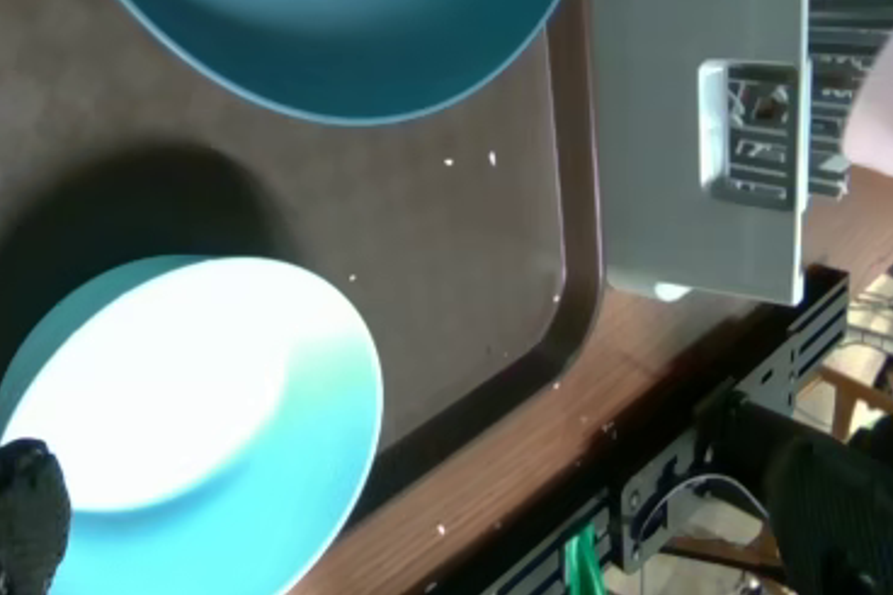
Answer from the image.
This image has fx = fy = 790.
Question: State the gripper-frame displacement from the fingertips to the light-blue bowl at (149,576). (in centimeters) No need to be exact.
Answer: 8 to the left / 14 down / 10 forward

